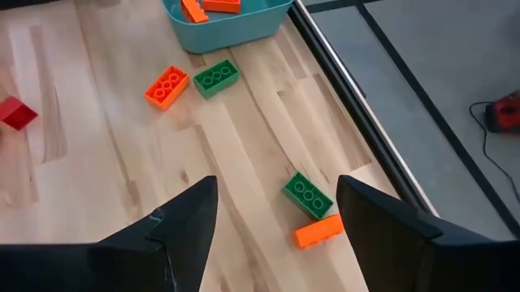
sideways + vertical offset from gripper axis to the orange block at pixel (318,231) right 2.5in, down 6.3in
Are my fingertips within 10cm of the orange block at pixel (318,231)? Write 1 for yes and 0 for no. 0
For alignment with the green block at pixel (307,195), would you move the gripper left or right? right
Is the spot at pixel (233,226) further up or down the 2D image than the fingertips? down
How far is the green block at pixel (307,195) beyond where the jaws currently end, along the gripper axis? 8.4in
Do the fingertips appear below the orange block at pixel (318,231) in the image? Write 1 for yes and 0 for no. 0
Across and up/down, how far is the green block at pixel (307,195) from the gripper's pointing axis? right 2.1in, down 5.3in
